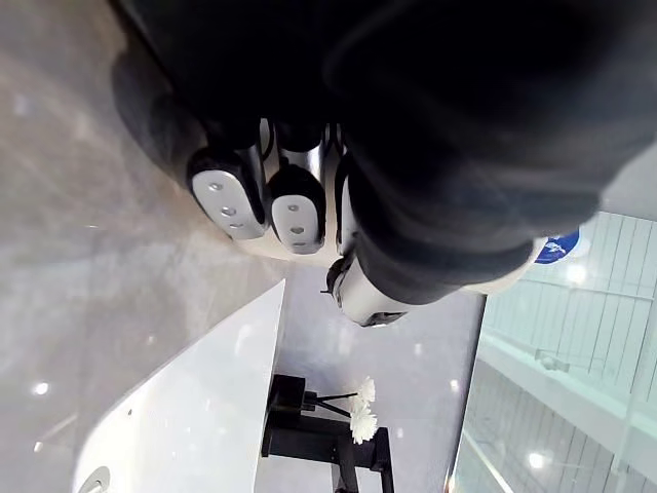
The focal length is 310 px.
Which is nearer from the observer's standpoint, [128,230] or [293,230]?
[128,230]

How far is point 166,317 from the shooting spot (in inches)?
4.72

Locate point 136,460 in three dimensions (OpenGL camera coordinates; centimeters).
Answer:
(-9.9, -10.1, -15.2)

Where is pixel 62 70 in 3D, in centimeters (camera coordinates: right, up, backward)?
(-5.7, 3.9, -6.4)

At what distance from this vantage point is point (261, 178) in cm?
10.3

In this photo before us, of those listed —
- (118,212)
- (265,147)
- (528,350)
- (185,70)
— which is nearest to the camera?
(185,70)

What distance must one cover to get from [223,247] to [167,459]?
6.94 inches

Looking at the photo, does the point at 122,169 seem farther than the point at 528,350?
No

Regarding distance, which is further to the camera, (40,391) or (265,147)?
(265,147)

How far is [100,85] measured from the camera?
0.069 metres

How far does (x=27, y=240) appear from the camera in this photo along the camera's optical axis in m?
0.067

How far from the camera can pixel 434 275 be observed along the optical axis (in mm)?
69

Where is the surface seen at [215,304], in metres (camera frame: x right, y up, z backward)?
(-0.062, -0.025, -0.159)

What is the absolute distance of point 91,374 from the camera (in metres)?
0.088

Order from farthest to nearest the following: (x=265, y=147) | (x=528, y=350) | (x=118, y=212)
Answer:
(x=528, y=350) > (x=265, y=147) > (x=118, y=212)

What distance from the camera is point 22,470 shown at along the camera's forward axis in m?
0.072

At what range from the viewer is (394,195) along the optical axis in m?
0.058

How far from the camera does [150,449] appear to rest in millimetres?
173

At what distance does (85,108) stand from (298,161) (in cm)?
5.3

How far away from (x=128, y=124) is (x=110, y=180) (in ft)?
0.048

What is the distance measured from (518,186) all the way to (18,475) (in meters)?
0.124

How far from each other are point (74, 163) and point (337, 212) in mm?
64

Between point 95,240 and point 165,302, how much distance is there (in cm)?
4.4
